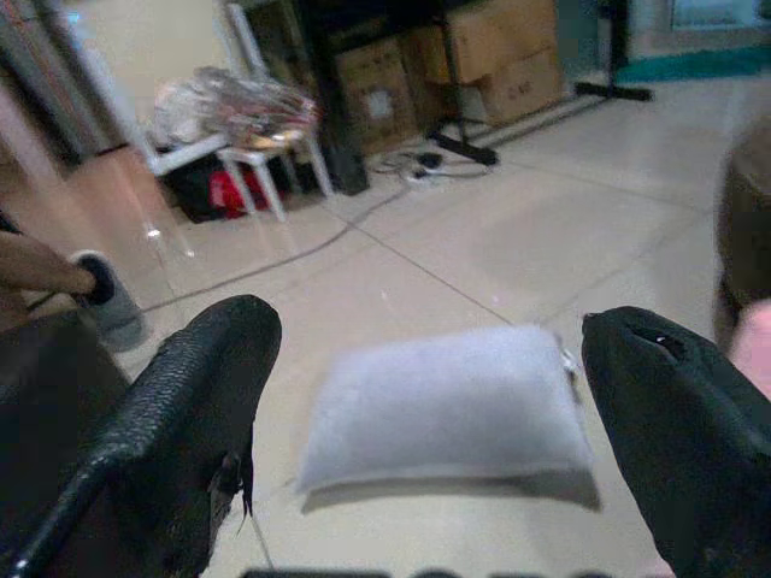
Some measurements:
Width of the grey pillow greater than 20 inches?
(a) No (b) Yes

(a) No

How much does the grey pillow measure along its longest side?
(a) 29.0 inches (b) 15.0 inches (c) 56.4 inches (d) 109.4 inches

(b) 15.0 inches

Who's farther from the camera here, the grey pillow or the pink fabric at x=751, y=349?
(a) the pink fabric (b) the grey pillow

(b) the grey pillow

